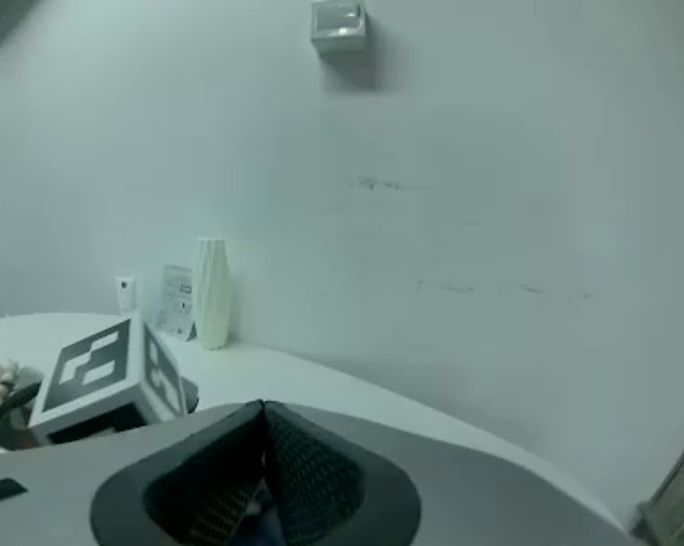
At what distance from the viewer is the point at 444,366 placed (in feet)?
1.485

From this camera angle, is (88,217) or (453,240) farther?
(88,217)

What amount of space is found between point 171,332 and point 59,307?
654 millimetres

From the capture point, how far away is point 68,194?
1.752 feet

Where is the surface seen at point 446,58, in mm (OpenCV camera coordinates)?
(183, -331, 367)

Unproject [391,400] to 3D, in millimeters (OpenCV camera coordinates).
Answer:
(82, 195, 409)

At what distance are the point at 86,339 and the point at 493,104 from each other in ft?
1.819

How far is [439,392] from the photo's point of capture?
18.10 inches

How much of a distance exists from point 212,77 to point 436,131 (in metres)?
0.422

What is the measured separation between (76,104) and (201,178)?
59.0 cm

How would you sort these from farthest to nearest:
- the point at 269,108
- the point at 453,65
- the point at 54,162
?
1. the point at 54,162
2. the point at 269,108
3. the point at 453,65

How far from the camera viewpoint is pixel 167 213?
48.9 centimetres

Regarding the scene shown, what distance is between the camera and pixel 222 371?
1.326 ft

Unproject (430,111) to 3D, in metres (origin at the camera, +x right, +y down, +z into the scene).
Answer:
(0.146, -0.243, 0.390)

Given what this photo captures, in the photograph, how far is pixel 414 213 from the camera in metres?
0.423

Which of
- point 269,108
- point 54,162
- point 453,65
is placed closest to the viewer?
point 453,65

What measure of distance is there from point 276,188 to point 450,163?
0.922ft

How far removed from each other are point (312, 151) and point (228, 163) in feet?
0.532

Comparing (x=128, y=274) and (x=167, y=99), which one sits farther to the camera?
(x=128, y=274)

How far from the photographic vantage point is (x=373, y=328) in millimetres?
462

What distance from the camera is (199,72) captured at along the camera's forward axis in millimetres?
419

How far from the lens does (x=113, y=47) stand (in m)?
0.424

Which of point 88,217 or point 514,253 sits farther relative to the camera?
point 88,217
